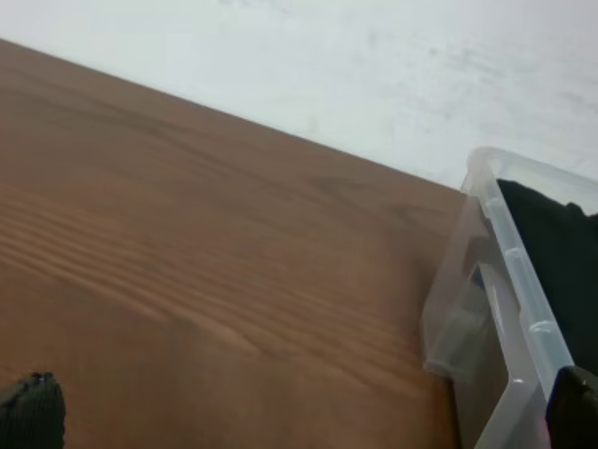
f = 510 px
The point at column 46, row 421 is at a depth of 93 millimetres.
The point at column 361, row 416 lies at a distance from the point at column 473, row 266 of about 111 millimetres.
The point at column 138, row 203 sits 421 millimetres from the camera.
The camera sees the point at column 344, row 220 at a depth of 487 millimetres.
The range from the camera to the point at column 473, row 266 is 289 millimetres.
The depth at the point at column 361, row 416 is 306 millimetres.
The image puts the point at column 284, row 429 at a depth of 285 millimetres.
